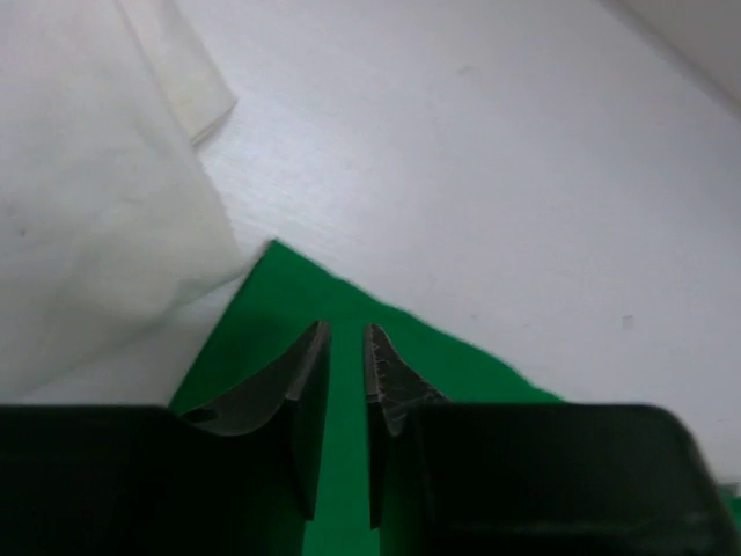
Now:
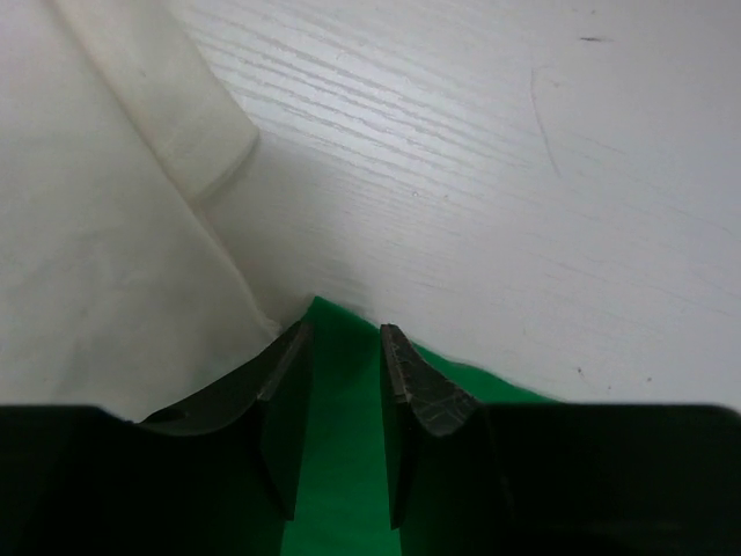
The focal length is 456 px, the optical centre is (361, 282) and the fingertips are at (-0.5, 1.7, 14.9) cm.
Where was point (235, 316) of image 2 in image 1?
[214, 243]
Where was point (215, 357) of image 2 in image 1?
[197, 274]
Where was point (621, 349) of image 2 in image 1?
[502, 300]
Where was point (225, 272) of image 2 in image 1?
[209, 202]
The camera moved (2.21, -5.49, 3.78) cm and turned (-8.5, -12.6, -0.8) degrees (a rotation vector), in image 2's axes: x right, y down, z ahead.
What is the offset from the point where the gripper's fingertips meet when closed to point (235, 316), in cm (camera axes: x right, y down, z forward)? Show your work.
In image 1: (214, 243)
Lens distortion: small
Corrected for the turn = (214, 243) rotated by (8.5, 12.6, 0.8) degrees = (318, 175)
Disparity in y = 175 − 316 = -141 px
Pixels from centre = 175 − 282 = -107 px
Depth = (focal length × move down − pixels from centre × move ahead) ÷ disparity = (456 × (-5.49) − (-107) × 3.78) ÷ (-141) = (-2503.44 − (-404.46)) ÷ (-141) = -2098.98 ÷ (-141) = 14.9 cm
Right of the camera = (x − centre x) × depth ÷ focal length = (235 − 361) × 14.9 ÷ 456 = -4.1 cm
Down from the camera = (y − centre y) × depth ÷ focal length = (316 − 282) × 14.9 ÷ 456 = 1.1 cm
Offset = (right, down, depth) − fingertips = (-4.1, 1.1, 14.9) − (-0.5, 1.7, 14.9) = (-3.6, -0.6, 0.0) cm
Between the fingers? maybe
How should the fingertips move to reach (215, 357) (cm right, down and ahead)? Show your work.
In image 1: (197, 274)
Lens distortion: small
Corrected for the turn = (197, 274) rotated by (8.5, 12.6, 0.8) degrees = (303, 206)
Disparity in y = 206 − 357 = -151 px
Pixels from centre = 206 − 282 = -76 px
Depth = (focal length × move down − pixels from centre × move ahead) ÷ disparity = (456 × (-5.49) − (-76) × 3.78) ÷ (-151) = (-2503.44 − (-287.28)) ÷ (-151) = -2216.16 ÷ (-151) = 14.7 cm
Right of the camera = (x − centre x) × depth ÷ focal length = (215 − 361) × 14.7 ÷ 456 = -4.7 cm
Down from the camera = (y − centre y) × depth ÷ focal length = (357 − 282) × 14.7 ÷ 456 = 2.4 cm
Offset = (right, down, depth) − fingertips = (-4.7, 2.4, 14.7) − (-0.5, 1.7, 14.9) = (-4.2, 0.7, -0.2) cm
Between the fingers? maybe
